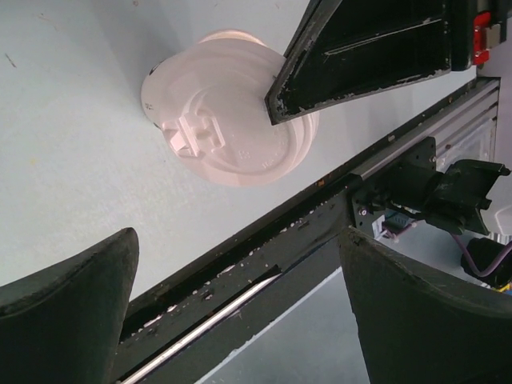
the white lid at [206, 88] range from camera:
17.3 centimeters
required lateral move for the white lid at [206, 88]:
left
